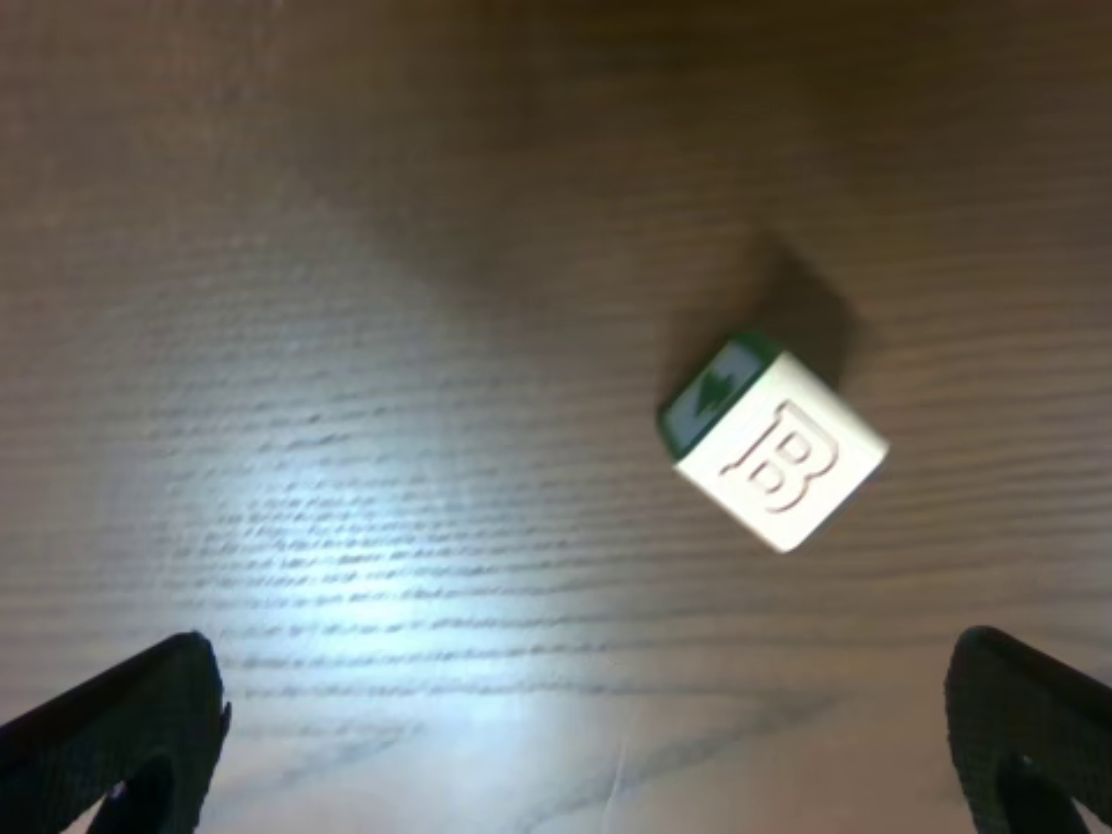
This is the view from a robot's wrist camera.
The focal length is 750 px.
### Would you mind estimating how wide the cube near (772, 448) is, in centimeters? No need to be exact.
Maybe 4 centimetres.

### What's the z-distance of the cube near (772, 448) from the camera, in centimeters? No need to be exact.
14 centimetres, roughly.

